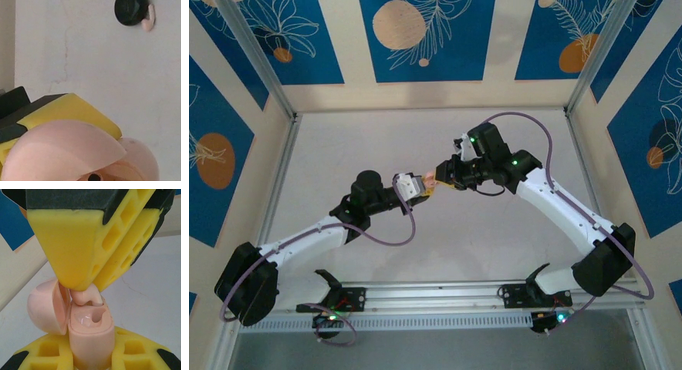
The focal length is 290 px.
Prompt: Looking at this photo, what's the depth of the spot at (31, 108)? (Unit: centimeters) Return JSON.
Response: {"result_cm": 14.1}

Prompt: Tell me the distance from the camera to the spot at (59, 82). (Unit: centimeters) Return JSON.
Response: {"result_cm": 54.1}

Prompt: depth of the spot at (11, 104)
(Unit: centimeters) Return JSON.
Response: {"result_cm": 18.1}

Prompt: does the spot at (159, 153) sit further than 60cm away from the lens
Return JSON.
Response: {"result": false}

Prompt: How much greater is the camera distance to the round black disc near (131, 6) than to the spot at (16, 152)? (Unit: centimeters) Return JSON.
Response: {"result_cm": 27.6}

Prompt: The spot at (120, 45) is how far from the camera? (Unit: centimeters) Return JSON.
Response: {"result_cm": 41.6}

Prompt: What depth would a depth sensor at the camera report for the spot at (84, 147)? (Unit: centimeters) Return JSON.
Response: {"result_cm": 8.6}

